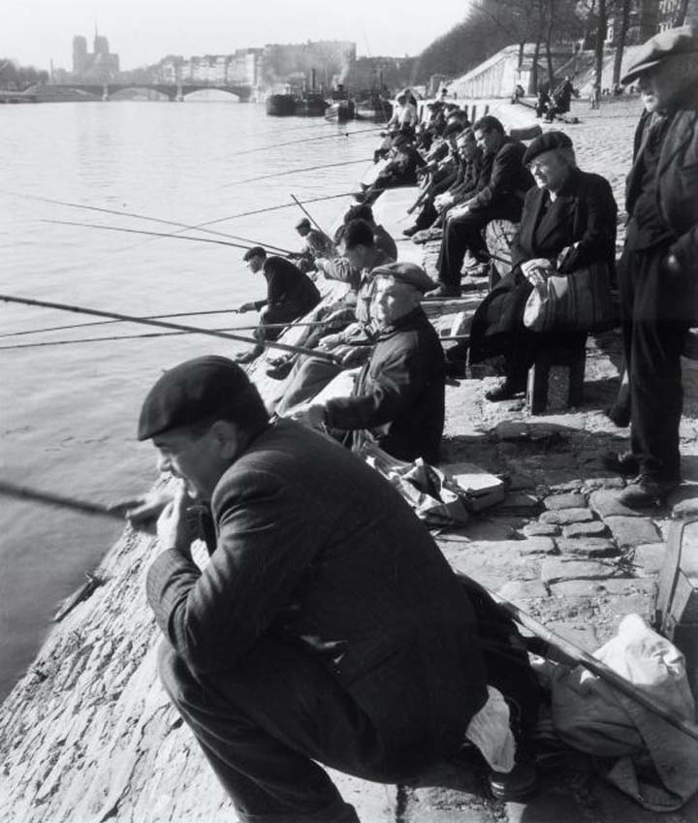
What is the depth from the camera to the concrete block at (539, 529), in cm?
449.2
